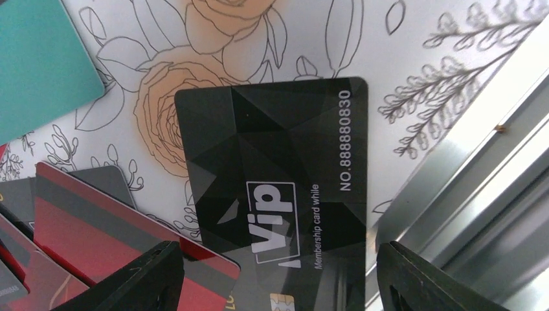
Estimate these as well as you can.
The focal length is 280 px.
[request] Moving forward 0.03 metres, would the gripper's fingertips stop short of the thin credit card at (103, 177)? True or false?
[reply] false
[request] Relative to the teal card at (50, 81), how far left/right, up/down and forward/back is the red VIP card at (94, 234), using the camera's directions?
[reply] right by 0.002 metres / down by 0.055 metres / forward by 0.019 metres
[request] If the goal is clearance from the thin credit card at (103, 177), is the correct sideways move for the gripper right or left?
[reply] right
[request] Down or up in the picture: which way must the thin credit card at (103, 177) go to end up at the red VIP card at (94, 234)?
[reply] down
